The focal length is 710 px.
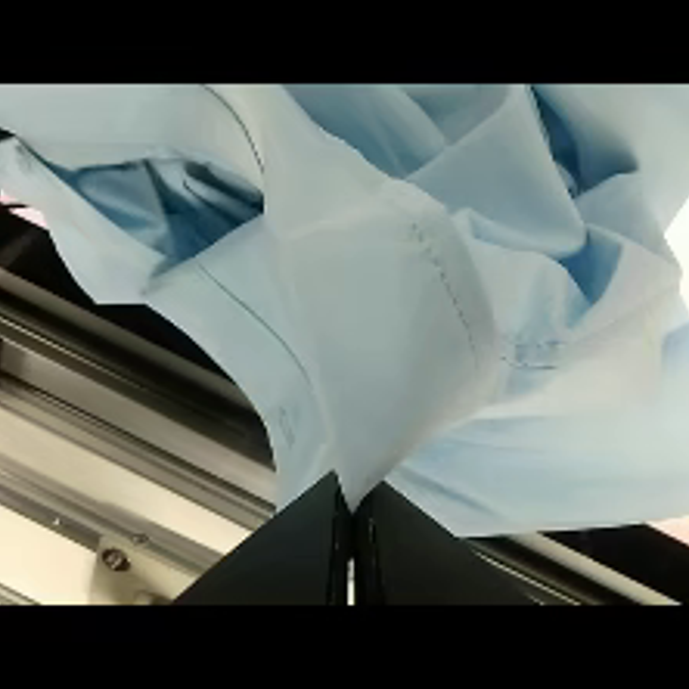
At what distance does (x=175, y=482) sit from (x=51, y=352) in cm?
11.6

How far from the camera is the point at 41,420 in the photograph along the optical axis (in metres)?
0.464

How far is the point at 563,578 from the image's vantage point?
16.76 inches

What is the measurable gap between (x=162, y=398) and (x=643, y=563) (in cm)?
30.0

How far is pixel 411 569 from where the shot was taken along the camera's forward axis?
11.7 cm

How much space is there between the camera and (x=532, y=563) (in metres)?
0.425

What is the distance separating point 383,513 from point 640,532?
30.8cm

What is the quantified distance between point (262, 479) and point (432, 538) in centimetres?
33.2

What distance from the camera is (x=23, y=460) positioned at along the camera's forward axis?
1.576 feet

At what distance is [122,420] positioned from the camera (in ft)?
1.498

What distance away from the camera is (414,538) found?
0.130 m

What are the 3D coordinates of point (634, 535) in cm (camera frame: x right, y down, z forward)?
(16.1, 10.6, 40.2)

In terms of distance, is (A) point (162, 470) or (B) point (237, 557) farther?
(A) point (162, 470)

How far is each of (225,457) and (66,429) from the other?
0.110 meters

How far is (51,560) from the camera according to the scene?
503 mm

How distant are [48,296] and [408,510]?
35.3cm

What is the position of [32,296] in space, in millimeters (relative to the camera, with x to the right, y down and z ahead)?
(-193, -30, 433)

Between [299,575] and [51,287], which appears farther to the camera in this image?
[51,287]

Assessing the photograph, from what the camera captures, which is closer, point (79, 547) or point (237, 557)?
point (237, 557)

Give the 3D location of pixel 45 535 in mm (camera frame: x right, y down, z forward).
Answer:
(-215, 137, 495)

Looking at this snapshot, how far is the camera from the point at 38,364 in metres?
0.453
